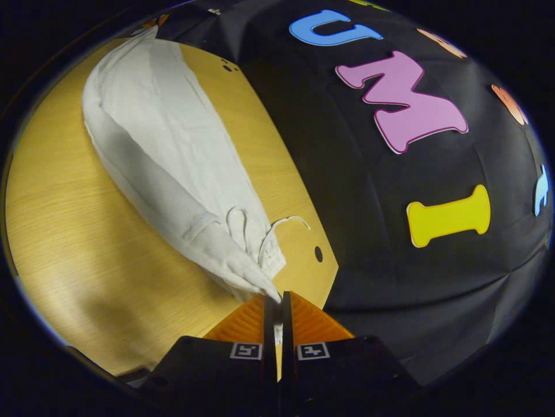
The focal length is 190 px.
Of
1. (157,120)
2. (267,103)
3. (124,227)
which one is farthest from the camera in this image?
(267,103)

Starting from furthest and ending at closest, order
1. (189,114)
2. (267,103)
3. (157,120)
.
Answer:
(267,103) → (189,114) → (157,120)

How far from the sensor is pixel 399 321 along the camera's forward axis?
438 mm

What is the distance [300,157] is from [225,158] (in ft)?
1.20

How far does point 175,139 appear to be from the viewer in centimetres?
23.4

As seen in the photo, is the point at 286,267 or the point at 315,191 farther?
the point at 315,191

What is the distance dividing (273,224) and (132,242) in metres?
0.28

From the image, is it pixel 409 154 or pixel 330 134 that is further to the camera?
pixel 330 134

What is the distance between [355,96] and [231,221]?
0.53m

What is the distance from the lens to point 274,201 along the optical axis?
450 mm

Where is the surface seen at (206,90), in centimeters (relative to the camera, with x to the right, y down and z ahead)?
(-18.4, -35.7, 37.3)

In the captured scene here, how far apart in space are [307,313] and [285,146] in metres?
0.65

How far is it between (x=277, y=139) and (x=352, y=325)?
829mm

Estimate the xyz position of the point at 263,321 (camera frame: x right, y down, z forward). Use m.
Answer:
(-0.007, 0.070, 0.085)

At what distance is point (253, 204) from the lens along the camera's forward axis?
1.160 feet

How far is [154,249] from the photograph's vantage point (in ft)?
0.55

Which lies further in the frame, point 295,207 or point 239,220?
point 295,207

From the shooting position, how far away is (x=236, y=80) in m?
0.54

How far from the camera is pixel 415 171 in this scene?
0.41 metres

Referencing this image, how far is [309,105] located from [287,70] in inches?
7.61

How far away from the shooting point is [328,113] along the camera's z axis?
1.663ft

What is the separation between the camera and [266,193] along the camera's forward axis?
0.43 metres

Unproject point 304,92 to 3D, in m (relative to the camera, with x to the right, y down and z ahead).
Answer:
(0.095, -0.448, 0.516)
